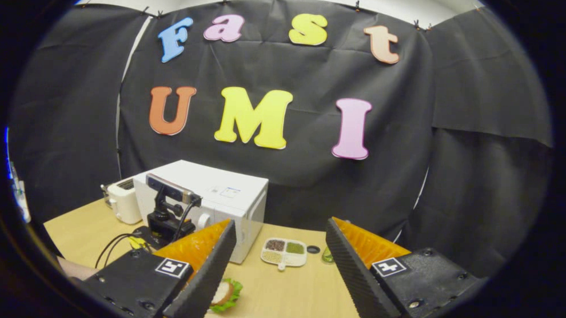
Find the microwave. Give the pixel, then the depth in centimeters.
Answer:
[218,193], 51.2 centimeters

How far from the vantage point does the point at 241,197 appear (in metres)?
0.509

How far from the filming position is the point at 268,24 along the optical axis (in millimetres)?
717

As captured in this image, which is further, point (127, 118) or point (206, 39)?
point (127, 118)

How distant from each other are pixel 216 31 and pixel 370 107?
94.7 cm

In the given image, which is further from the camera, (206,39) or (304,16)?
(206,39)

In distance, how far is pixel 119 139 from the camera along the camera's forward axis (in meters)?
0.875

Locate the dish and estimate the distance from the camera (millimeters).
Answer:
[283, 250], 557 millimeters

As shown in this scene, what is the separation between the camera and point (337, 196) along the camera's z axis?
2.724 feet

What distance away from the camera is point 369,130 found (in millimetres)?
747

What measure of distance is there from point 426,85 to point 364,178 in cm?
65.1

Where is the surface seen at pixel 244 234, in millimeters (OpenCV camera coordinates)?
(-104, 240, 466)

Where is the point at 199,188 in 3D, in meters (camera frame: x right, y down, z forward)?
(-0.256, 0.105, 0.521)

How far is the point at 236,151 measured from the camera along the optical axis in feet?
2.877

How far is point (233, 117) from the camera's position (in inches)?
33.57

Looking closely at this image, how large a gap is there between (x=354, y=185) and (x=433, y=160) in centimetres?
45.4

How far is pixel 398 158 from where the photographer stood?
753 millimetres

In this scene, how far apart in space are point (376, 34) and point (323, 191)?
3.153ft
